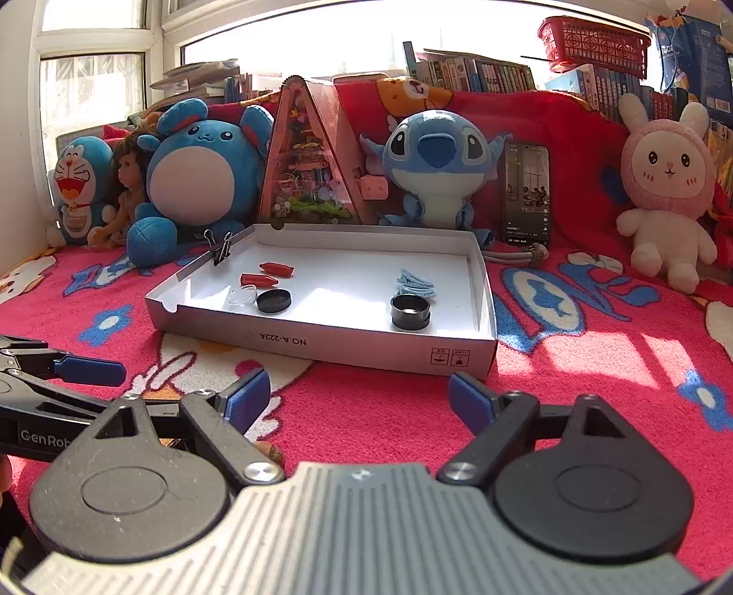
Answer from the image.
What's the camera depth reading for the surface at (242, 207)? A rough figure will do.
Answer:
0.50 m
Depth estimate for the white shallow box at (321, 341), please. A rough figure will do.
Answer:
0.24 m
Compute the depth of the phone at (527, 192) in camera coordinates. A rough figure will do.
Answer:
0.45 m
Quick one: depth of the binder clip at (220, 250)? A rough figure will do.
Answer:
0.38 m
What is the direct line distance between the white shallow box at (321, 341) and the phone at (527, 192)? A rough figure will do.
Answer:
0.39 m
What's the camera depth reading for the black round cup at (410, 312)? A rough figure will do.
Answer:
0.27 m
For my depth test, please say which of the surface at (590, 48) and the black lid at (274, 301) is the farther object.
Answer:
the surface at (590, 48)
